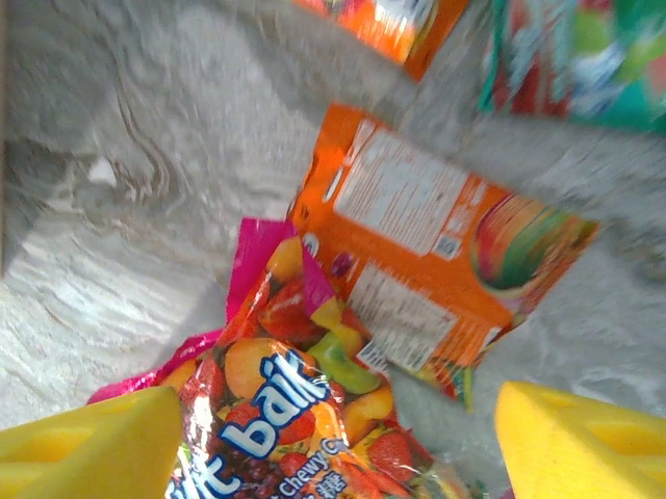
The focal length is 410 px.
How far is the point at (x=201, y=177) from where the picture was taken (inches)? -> 10.8
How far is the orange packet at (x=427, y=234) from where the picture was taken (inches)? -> 8.9
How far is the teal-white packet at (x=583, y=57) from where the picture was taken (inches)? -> 8.1
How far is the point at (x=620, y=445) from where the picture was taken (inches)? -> 2.8
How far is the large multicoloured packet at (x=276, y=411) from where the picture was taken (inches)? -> 7.9
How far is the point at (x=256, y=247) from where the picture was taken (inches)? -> 7.5
